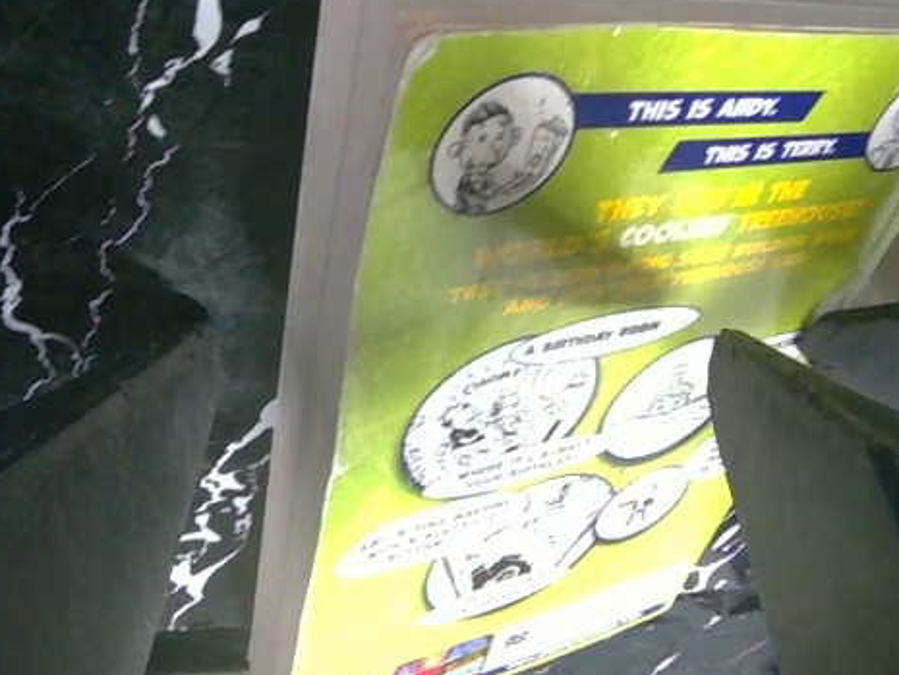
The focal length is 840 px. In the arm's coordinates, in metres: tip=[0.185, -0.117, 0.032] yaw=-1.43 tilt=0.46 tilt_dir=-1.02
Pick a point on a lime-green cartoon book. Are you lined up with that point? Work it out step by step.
Lime-green cartoon book: at (577, 335)
Spot straight below the gripper: (458, 345)
Gap right in the image: about 0.020 m
Gap up in the image: about 0.000 m
Image right, in the arm's axes = (cos(yaw), sin(yaw)) = (cos(-1.43), sin(-1.43)) = (0.140, -0.990)
Image up, in the arm's axes = (-sin(yaw), cos(yaw)) = (0.990, 0.140)
Move = gap right * image right + gap up * image up = 0.020 * (0.140, -0.990) + 0.000 * (0.990, 0.140) = (0.003, -0.020) m
New position = tip + move = (0.185, -0.117) + (0.003, -0.020) = (0.188, -0.137) m
Length of the move = sqrt(0.003^2 + (-0.020)^2) = 0.02022 m
Lined up (within 0.02 m)? 0.02022 >= 0.02, so no
